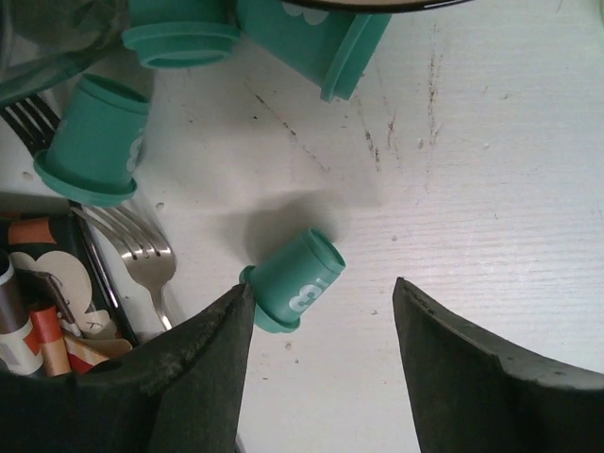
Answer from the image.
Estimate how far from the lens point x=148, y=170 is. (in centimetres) 16.0 cm
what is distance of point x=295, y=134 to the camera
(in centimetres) 14.7 cm
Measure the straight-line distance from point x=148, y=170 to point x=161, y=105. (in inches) 1.2 in
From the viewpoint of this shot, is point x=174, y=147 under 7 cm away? no
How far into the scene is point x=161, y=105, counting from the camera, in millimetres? 145 mm
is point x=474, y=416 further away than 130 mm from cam no
